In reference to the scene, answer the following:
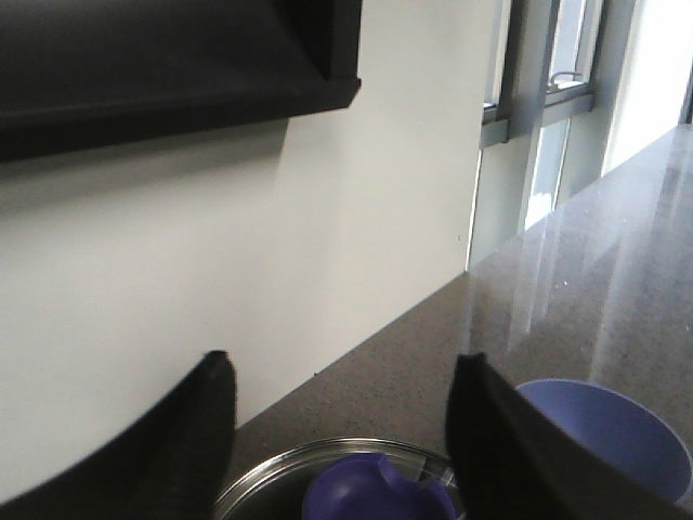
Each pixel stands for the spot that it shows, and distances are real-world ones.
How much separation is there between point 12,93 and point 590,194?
115.5cm

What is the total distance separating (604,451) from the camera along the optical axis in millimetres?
488

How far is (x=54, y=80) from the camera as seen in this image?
25.6 centimetres

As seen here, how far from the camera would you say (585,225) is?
1.007 metres

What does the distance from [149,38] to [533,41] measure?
4.345ft

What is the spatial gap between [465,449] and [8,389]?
338 mm

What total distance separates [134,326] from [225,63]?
19.9 cm

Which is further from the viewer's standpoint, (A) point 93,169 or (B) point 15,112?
(A) point 93,169

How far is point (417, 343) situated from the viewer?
645mm

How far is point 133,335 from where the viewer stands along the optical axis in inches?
15.45

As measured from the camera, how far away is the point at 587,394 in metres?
0.504

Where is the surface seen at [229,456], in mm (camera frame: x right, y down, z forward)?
(-23, 42, 104)

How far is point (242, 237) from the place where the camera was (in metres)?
0.444

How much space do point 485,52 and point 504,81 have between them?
2.818ft

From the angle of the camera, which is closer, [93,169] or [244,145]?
[93,169]

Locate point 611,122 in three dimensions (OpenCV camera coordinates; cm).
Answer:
(100.6, -44.0, 205.3)

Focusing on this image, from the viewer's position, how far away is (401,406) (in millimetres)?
547

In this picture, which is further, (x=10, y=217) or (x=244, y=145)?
(x=244, y=145)

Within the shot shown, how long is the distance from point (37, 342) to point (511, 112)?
1.387 metres

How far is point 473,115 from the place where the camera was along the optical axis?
2.238 ft

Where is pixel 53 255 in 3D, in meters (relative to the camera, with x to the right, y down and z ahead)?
(-0.181, 0.010, 0.332)

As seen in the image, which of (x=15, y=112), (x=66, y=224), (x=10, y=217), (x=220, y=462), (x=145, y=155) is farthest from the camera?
(x=145, y=155)

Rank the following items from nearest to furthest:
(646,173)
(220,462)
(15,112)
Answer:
(220,462) → (15,112) → (646,173)
